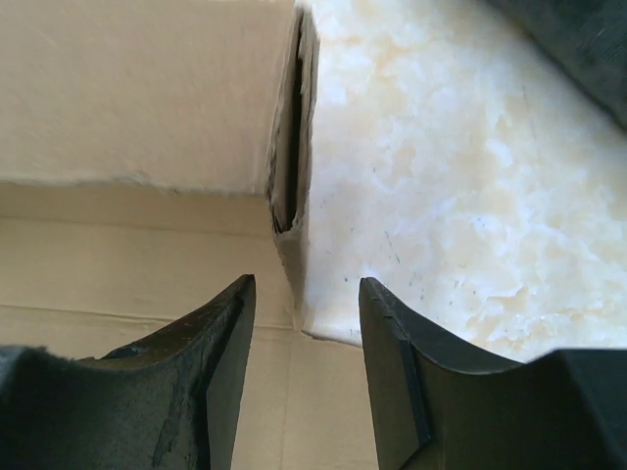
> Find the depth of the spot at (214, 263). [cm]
about 25.8 centimetres
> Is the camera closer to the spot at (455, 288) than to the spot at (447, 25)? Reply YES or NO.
YES
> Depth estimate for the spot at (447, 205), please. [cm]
about 27.0 centimetres
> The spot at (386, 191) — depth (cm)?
about 27.2 centimetres
